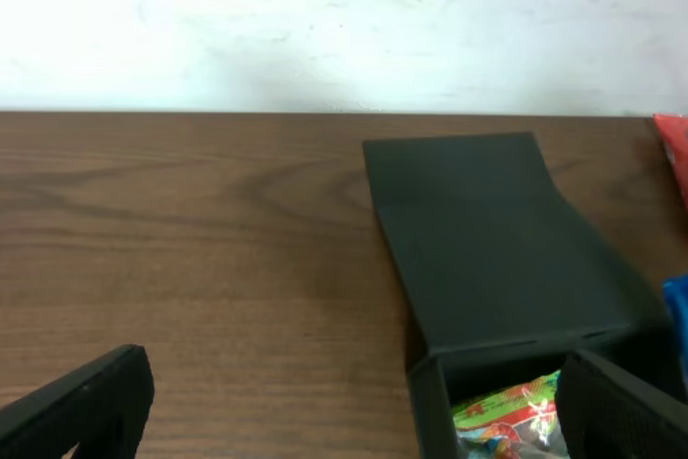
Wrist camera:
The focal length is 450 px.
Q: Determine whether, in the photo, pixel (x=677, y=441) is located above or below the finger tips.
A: below
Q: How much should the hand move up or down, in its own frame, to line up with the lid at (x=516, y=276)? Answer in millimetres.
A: down by 133 mm
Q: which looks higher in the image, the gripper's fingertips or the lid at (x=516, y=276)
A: the lid at (x=516, y=276)
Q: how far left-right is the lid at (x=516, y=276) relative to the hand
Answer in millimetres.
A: right by 135 mm
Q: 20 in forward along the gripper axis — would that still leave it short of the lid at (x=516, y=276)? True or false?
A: false
